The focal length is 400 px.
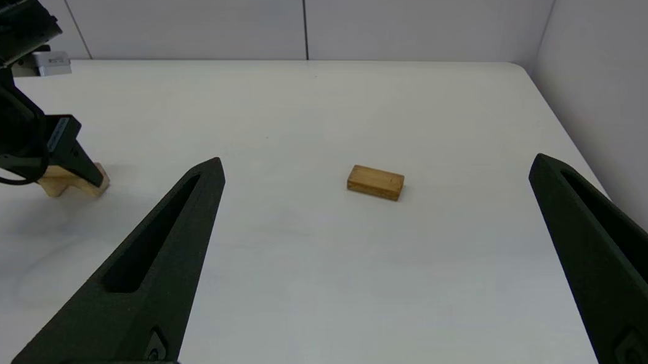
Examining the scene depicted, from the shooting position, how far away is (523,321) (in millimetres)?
309

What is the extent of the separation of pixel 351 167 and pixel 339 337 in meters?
0.214

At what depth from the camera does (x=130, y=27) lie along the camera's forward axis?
68.5cm

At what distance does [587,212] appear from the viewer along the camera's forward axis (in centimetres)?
9.4

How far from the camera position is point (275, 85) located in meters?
0.633

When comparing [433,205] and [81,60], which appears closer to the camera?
[433,205]

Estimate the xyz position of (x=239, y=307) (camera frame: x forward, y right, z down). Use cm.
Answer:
(33.1, -6.9, 10.4)

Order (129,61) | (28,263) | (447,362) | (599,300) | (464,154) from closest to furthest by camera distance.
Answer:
(599,300)
(447,362)
(28,263)
(464,154)
(129,61)

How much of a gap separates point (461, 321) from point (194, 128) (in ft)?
1.354

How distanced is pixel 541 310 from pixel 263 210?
0.272m

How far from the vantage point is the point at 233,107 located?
23.09 inches

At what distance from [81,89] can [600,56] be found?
755mm

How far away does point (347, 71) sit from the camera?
2.188 ft

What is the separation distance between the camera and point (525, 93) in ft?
1.938

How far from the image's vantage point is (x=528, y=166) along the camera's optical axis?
457 mm

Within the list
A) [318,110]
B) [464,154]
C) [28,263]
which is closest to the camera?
[28,263]

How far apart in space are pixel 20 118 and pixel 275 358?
291 millimetres

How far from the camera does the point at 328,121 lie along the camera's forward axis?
1.798 feet

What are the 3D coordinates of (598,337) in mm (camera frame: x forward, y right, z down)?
(87, 62, 35)

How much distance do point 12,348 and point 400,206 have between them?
0.353 meters

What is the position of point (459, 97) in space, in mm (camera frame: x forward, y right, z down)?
(590, 204, -127)

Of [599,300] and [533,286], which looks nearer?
[599,300]
